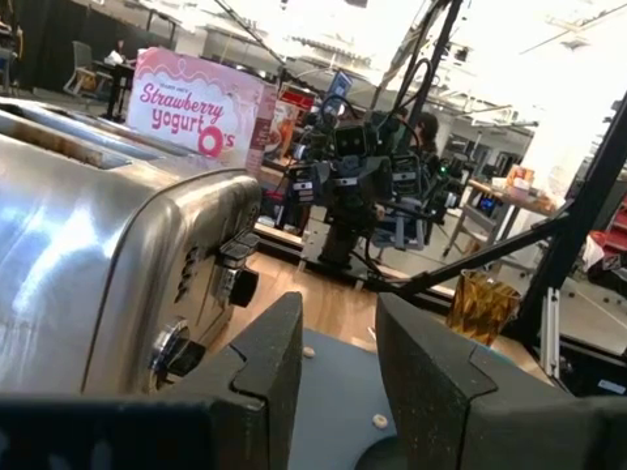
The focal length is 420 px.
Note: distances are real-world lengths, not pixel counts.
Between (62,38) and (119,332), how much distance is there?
20.183ft

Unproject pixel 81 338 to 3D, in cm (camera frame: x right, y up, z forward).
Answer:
(-13.5, -6.0, 24.1)

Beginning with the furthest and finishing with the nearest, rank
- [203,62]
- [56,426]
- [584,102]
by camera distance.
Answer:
1. [584,102]
2. [203,62]
3. [56,426]

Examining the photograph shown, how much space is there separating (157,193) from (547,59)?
5696 mm

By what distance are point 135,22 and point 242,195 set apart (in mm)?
5946

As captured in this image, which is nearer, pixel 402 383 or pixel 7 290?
pixel 402 383

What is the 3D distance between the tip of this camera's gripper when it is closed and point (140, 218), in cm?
17.5

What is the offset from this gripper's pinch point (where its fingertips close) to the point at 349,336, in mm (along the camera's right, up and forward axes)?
(40, -118, 466)

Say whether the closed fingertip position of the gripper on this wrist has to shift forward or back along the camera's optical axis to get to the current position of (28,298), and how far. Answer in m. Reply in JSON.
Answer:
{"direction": "forward", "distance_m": 0.132}

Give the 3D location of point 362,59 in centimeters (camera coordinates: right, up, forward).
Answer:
(59.0, 213.2, 515.0)

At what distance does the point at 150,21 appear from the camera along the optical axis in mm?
5239

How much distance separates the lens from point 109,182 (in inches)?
9.94

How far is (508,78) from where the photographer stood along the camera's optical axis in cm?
503.8

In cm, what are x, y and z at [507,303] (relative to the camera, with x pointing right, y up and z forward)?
(27.1, -9.6, 59.3)

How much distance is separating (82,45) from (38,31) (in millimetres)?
481

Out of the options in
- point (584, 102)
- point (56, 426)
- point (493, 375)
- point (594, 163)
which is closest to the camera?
point (56, 426)

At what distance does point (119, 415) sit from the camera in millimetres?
34

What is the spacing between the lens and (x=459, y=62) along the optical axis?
5068 mm

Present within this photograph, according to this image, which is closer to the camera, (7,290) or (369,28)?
(7,290)

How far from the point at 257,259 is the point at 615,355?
2.298ft

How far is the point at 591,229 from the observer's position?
2.314 ft

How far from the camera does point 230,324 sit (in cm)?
50.5

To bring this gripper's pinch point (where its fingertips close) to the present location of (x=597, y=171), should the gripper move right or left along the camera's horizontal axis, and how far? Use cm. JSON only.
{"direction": "right", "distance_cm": 45.0}

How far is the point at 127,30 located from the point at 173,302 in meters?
6.044

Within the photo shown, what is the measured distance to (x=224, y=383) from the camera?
0.062 m

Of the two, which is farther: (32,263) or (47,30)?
(47,30)

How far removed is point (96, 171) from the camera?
0.842ft
